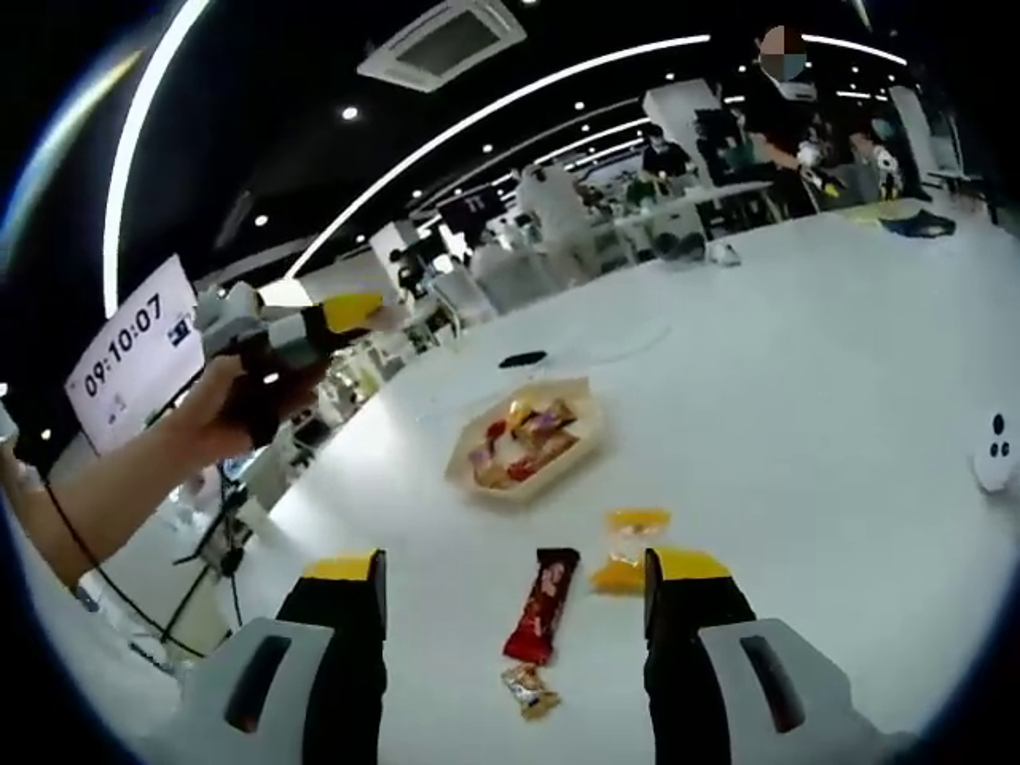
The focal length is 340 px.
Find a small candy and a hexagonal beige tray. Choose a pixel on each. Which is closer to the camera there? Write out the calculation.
Small candy: at (529, 644), depth: about 18.4 cm
Hexagonal beige tray: at (576, 391), depth: about 43.4 cm
Depths: 18.4 < 43.4
Closer to the camera: small candy
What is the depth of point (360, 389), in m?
4.009
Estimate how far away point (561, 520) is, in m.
0.290
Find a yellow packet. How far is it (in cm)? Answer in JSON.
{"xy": [635, 529], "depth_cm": 22.4}
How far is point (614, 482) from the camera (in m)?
0.298
